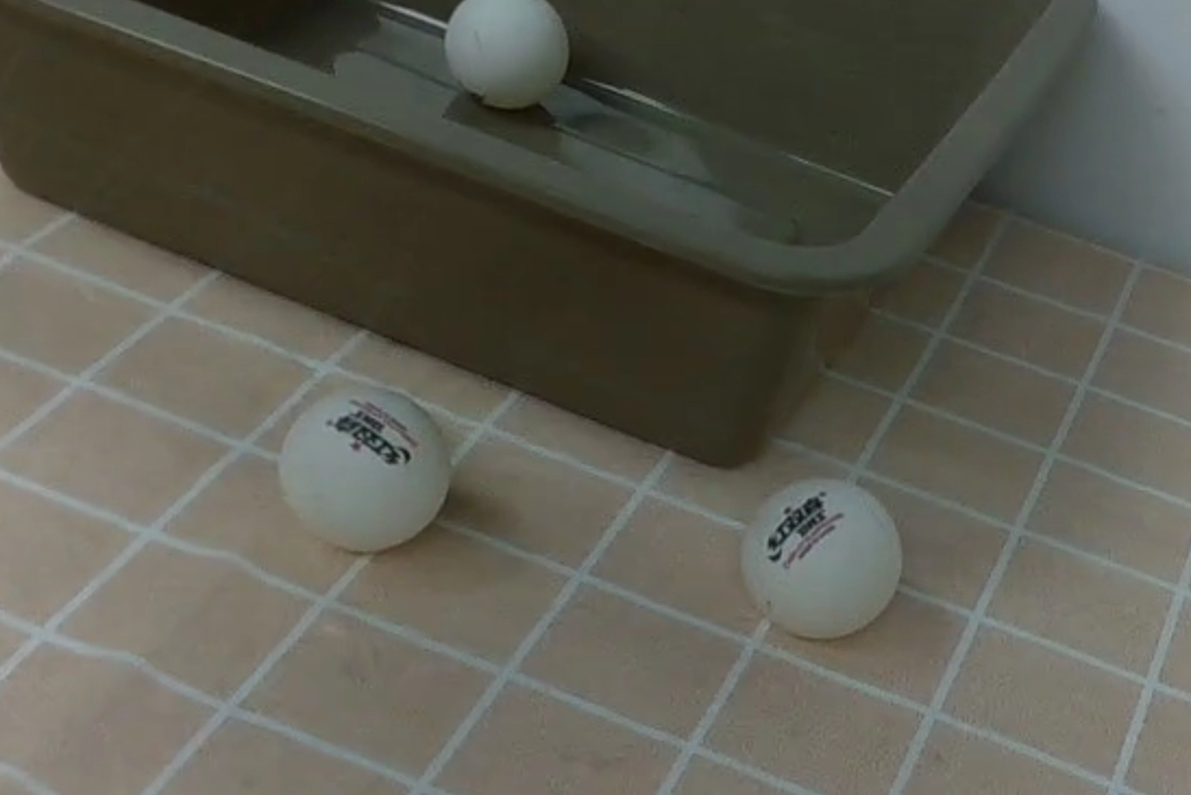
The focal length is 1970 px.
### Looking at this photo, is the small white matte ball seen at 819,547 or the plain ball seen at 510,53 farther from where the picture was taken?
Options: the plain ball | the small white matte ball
the plain ball

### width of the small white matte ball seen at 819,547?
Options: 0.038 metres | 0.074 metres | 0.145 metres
0.038 metres

